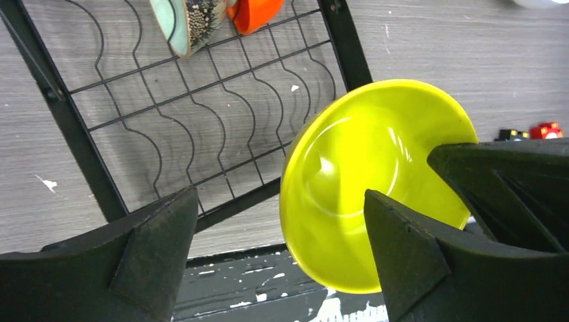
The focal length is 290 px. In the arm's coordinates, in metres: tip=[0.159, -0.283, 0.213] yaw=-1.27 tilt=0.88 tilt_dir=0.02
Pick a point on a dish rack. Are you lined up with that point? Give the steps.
Dish rack: pixel (196, 119)
Going straight down, the gripper lands at: (279, 197)
Offset right in the picture ≈ -0.034 m
Offset up in the picture ≈ 0.060 m
Picture right, in the arm's axes = (cos(yaw), sin(yaw)) = (cos(-1.27), sin(-1.27)) = (0.296, -0.955)
Picture up, in the arm's axes = (-sin(yaw), cos(yaw)) = (0.955, 0.296)
Move = offset right × picture right + offset up × picture up = -0.034 × (0.296, -0.955) + 0.060 × (0.955, 0.296) = (0.047, 0.050) m
Target = tip + move = (0.159, -0.283) + (0.047, 0.050) = (0.206, -0.233) m
Distance to move = √(0.047² + 0.050²) = 0.069 m
Lined up (within 0.02 m)? 0.069 ≥ 0.02, so no
